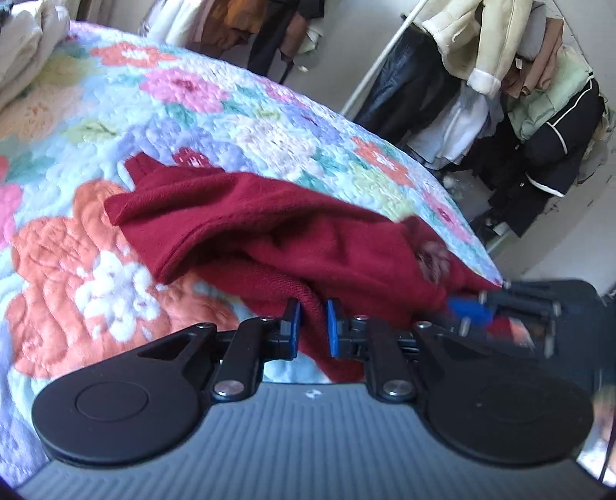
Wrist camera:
### Does the spot at 295,132 or the spot at 471,220 sit farther from the camera?
The spot at 471,220.

### how far the spot at 479,258 from the spot at 471,220
~146.1 centimeters.

### Identify whichever of the spot at 147,62 and the spot at 479,258 lies farther from the camera.
The spot at 479,258.

### For the spot at 395,164 and the spot at 228,161, how much farther from the camera is the first?
~34.1 centimeters.

### Does the spot at 370,130 fall at a range of less than 70 centimeters from the camera? Write 1 for yes and 0 for no.
0

